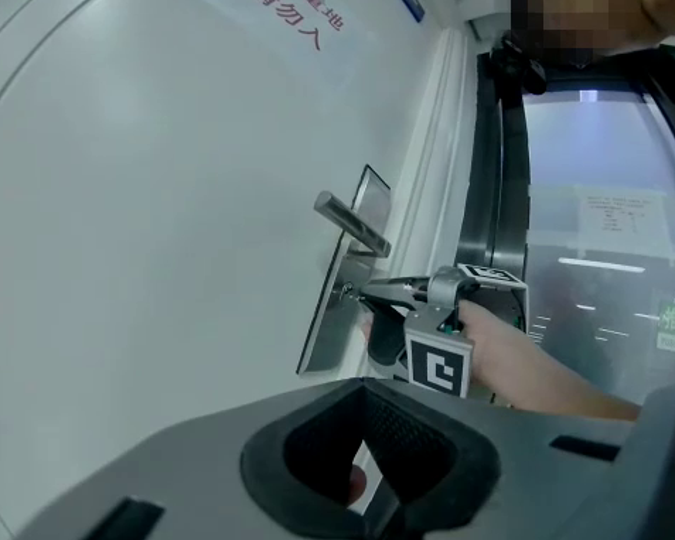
Say how much deeper the surface at column 256, row 132 sits than the surface at column 208, row 146.
29 millimetres
Say how much deeper the surface at column 409, row 85 sits than the surface at column 268, row 366.
132 millimetres
Say how much deeper the surface at column 313, row 375 sits than the surface at column 249, row 238.
71 millimetres
Is the surface at column 314, row 269 more than 700 millimetres from where the picture was taken?
no
